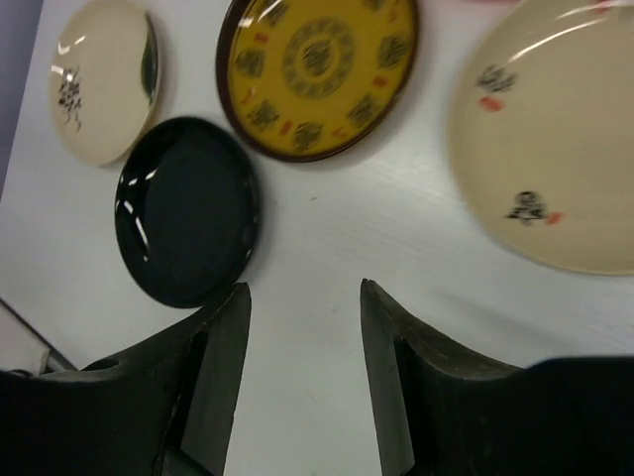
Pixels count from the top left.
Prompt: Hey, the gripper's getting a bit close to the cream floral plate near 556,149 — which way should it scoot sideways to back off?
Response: Left.

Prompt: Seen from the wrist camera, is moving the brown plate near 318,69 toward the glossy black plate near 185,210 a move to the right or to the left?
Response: Left.

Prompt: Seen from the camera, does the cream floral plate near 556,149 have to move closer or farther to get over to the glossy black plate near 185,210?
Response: Farther.

